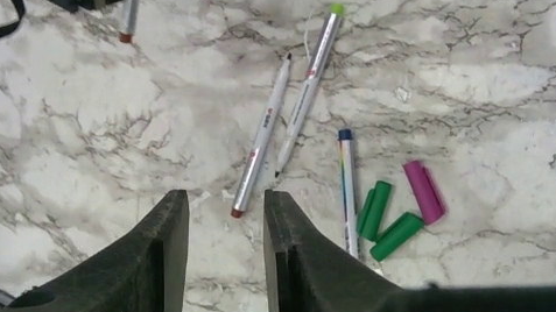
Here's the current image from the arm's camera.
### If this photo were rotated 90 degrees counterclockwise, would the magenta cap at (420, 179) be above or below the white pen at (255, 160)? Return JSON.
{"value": "above"}

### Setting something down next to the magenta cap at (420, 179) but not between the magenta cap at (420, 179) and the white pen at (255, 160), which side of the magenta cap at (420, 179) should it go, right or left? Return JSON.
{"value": "right"}

